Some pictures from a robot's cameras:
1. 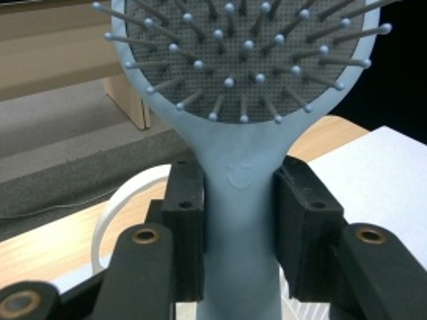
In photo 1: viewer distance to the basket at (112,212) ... 17.8 centimetres
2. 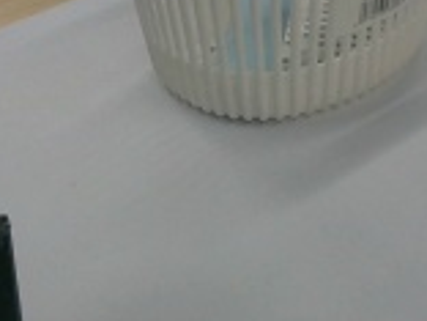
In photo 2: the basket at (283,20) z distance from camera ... 24.0 centimetres
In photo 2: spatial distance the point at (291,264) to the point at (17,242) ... 11.4 centimetres
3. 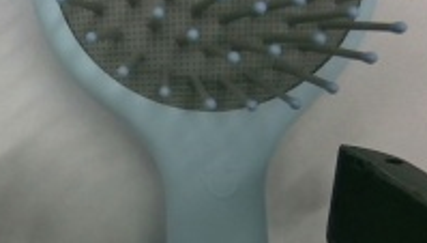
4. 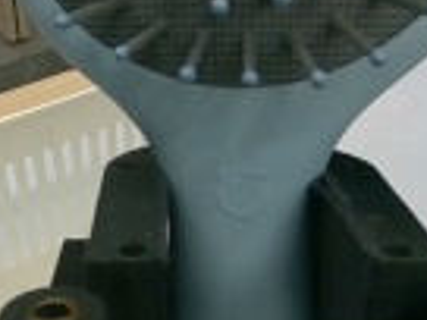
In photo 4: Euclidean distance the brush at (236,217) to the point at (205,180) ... 0.7 centimetres
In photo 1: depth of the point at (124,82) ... 187.3 centimetres
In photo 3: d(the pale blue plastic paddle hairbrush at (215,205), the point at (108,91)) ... 3.0 centimetres
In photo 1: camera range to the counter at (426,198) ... 40.8 centimetres
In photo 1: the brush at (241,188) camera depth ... 9.2 centimetres
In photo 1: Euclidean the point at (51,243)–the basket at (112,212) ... 24.3 centimetres
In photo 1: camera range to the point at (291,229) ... 8.5 centimetres
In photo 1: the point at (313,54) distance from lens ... 7.9 centimetres
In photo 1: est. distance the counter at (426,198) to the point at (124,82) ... 171.1 centimetres
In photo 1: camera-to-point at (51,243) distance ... 37.4 centimetres
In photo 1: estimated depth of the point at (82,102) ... 208.5 centimetres
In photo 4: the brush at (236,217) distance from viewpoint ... 9.0 centimetres
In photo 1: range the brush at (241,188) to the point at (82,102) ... 218.4 centimetres
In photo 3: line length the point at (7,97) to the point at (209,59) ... 5.3 centimetres
